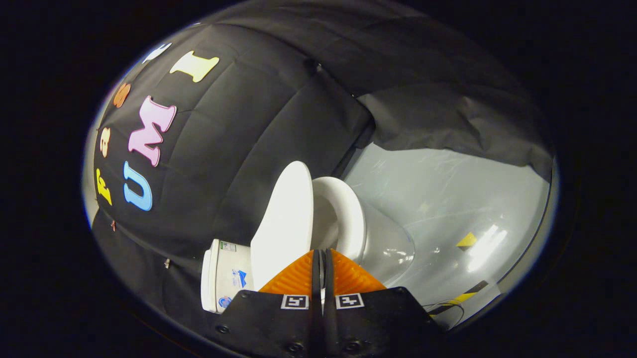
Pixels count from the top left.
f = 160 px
Find the real distance, not the image one, between point [202, 205] and point [225, 220].
(A) 186 millimeters (B) 112 millimeters
Answer: (A)
From the camera's point of view, is point [202, 205] more than 320 millimeters away?
(A) Yes (B) No
Answer: (A)
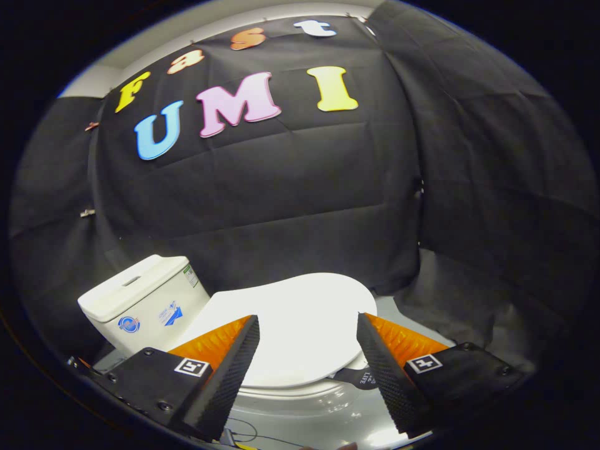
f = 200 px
Find the real distance, not the image one, between point [284, 272] and point [292, 219].
(A) 453 millimeters (B) 305 millimeters (C) 672 millimeters (D) 205 millimeters
Answer: (B)
From the camera's point of view, is point [292, 219] more than 2000 millimeters away?
(A) Yes (B) No
Answer: (B)
